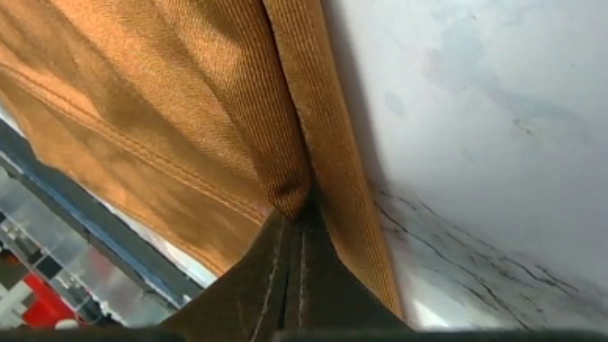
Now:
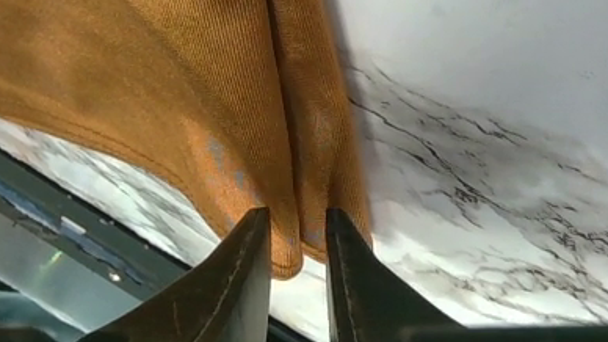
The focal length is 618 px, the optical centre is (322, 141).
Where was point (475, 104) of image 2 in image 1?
[520, 248]
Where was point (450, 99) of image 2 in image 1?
[495, 240]
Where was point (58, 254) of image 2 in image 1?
hidden
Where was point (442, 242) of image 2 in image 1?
out of view
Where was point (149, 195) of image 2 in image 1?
hidden
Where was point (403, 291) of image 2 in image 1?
on the gripper
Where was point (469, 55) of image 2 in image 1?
[504, 200]
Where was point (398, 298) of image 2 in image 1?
on the gripper
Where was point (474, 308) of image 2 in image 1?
out of view
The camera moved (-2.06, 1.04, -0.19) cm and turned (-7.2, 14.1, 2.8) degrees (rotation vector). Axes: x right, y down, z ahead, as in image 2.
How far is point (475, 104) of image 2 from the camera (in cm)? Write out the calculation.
Same point in image 1: (520, 248)
Lens distortion: small
Without the rotation = (520, 248) rotated by (7.2, -14.1, -2.8) degrees = (363, 160)
Shift in x = 363 - 475 = -112 px
Pixels from centre = 363 - 322 = 41 px
Depth = (focal length * move right - pixels from centre * move ahead) / shift = (618 * (-2.06) - 41 * (-0.19)) / (-112) = (-1273.08 - (-7.79)) / (-112) = -1265.29 / (-112) = 11.3 cm
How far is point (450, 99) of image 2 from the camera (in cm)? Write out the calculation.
Same point in image 1: (495, 240)
Lens distortion: small
Without the rotation = (495, 240) rotated by (7.2, -14.1, -2.8) degrees = (340, 154)
Shift in x = 340 - 450 = -110 px
Pixels from centre = 340 - 322 = 18 px
Depth = (focal length * move right - pixels from centre * move ahead) / shift = (618 * (-2.06) - 18 * (-0.19)) / (-110) = (-1273.08 - (-3.42)) / (-110) = -1269.66 / (-110) = 11.5 cm
